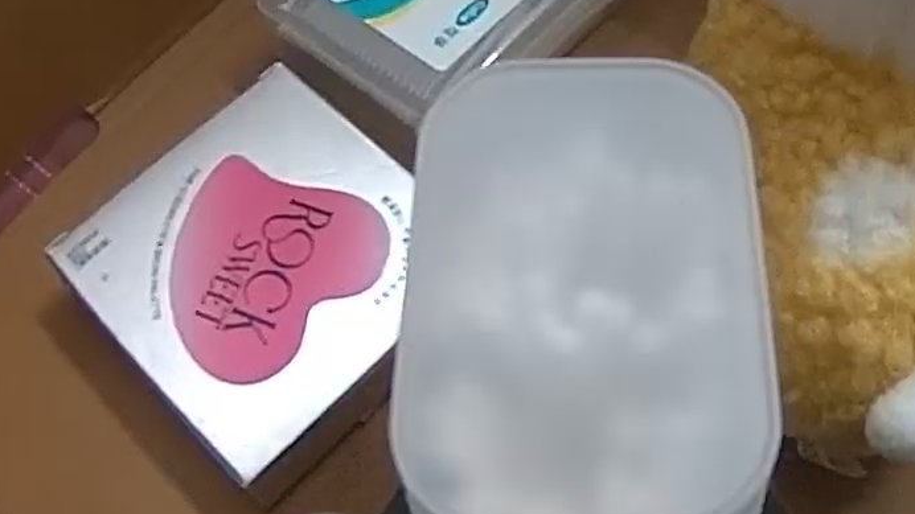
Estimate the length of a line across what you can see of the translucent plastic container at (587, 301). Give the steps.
Real span ≈ 3.9 cm
Edges: (397, 351), (775, 351)
Span in pixels = 775 - 397 = 378 px
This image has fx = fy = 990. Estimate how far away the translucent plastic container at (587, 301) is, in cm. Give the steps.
Depth = focal length × real span / span in pixels = 990 × 3.9 / 378 = 10.2 cm
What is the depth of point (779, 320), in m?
0.160
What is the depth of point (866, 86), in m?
0.164
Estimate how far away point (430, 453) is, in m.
0.095
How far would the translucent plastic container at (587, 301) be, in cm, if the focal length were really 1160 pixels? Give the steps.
Depth = focal length × real span / span in pixels = 1160 × 3.9 / 378 = 12.0 cm
